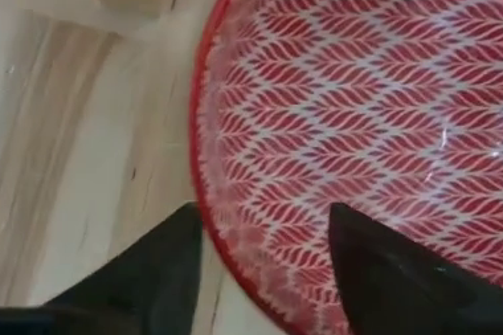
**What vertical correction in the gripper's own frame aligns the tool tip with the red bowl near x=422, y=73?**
Up: 3.2 centimetres.

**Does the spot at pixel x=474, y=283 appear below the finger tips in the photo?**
Yes.

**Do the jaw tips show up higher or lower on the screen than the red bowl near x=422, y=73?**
Lower.

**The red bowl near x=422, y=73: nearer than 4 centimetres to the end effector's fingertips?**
No.

